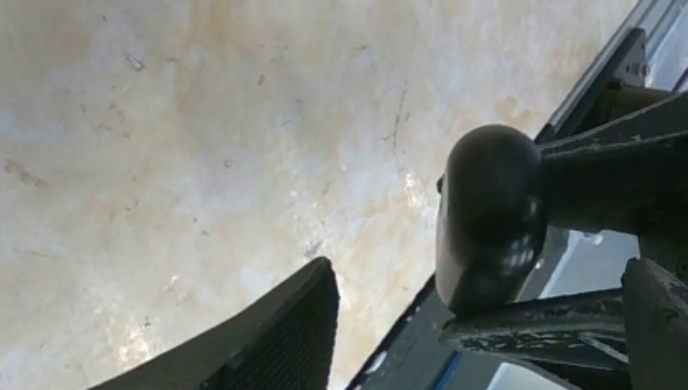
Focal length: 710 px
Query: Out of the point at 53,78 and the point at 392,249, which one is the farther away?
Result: The point at 392,249
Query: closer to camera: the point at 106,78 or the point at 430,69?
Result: The point at 106,78
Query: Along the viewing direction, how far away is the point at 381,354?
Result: 34.0 cm
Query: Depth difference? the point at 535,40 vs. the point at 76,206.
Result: 21.0 cm
